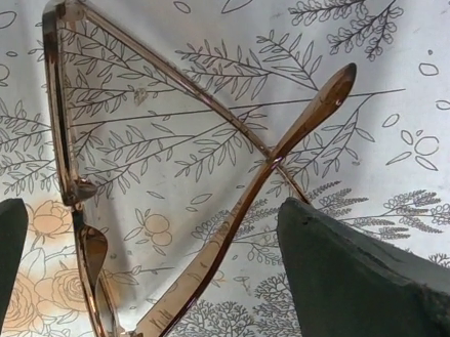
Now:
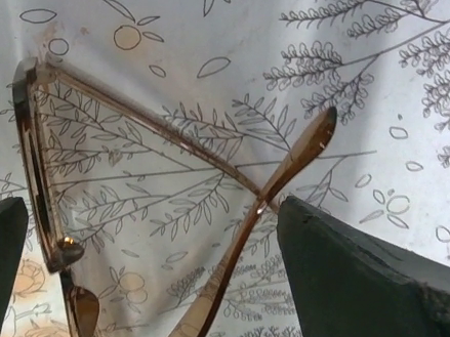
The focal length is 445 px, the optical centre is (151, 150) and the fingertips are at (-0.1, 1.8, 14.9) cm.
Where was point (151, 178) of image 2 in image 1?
[176, 117]
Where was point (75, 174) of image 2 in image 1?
[101, 114]
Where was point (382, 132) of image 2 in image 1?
[412, 69]
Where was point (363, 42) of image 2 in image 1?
out of view
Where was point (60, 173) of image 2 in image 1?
[87, 113]
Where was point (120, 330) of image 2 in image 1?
[145, 273]
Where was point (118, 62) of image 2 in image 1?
out of view
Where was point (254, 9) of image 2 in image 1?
out of view
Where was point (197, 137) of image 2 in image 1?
[220, 76]
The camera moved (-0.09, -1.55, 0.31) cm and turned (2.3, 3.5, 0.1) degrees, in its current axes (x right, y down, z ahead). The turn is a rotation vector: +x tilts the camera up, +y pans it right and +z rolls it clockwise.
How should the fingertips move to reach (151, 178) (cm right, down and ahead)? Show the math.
Match in image 1: (176, 117)
Lens distortion: small
Corrected for the turn = (176, 117) rotated by (-2.3, -3.5, -0.1) degrees = (149, 135)
Parallax in y = 135 − 178 = -43 px
Pixels from centre = 135 − 150 = -15 px
Depth = (focal length × move down − pixels from centre × move ahead) / parallax = (445 × (-1.55) − (-15) × 0.31) / (-43) = (-689.75 − (-4.65)) / (-43) = -685.1 / (-43) = 15.9 cm
Right of the camera = (x − centre x) × depth / focal length = (151 − 151) × 15.9 / 445 = 0.0 cm
Down from the camera = (y − centre y) × depth / focal length = (178 − 150) × 15.9 / 445 = 1.0 cm
From the fingertips = (right, down, depth) − fingertips = (0.0, 1.0, 15.9) − (-0.1, 1.8, 14.9) = (0.1, -0.8, 1.0) cm
Between the fingers? maybe
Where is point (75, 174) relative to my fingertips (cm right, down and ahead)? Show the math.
Match in image 1: (101, 114)
Lens distortion: small
Corrected for the turn = (101, 114) rotated by (-2.3, -3.5, -0.1) degrees = (73, 132)
Parallax in y = 132 − 174 = -42 px
Pixels from centre = 132 − 150 = -18 px
Depth = (focal length × move down − pixels from centre × move ahead) / parallax = (445 × (-1.55) − (-18) × 0.31) / (-42) = (-689.75 − (-5.58)) / (-42) = -684.17 / (-42) = 16.3 cm
Right of the camera = (x − centre x) × depth / focal length = (75 − 151) × 16.3 / 445 = -2.8 cm
Down from the camera = (y − centre y) × depth / focal length = (174 − 150) × 16.3 / 445 = 0.9 cm
From the fingertips = (right, down, depth) − fingertips = (-2.8, 0.9, 16.3) − (-0.1, 1.8, 14.9) = (-2.7, -0.9, 1.4) cm
Between the fingers? no
